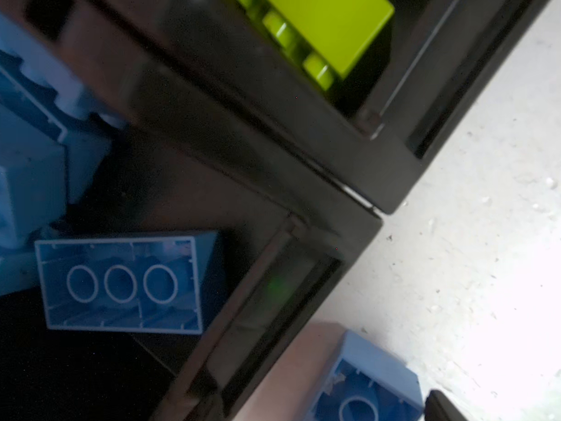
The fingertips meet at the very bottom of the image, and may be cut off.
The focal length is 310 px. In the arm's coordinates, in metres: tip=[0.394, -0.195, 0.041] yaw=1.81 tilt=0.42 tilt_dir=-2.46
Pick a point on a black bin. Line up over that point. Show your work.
Black bin: at (4, 418)
Spot straight below the gripper: (329, 386)
Offset right in the image ≈ -0.096 m
Offset up in the image ≈ 0.000 m
Image right, in the arm's axes = (cos(yaw), sin(yaw)) = (cos(1.81), sin(1.81)) = (-0.237, 0.972)
Image up, in the arm's axes = (-sin(yaw), cos(yaw)) = (-0.972, -0.237)
Move = offset right × image right + offset up × image up = -0.096 × (-0.237, 0.972) + 0.000 × (-0.972, -0.237) = (0.023, -0.093) m
Target = tip + move = (0.394, -0.195) + (0.023, -0.093) = (0.417, -0.288) m
Distance to move = √(0.023² + (-0.093)²) = 0.096 m
Lined up before moving (within 0.02 m)? 0.096 ≥ 0.02, so no
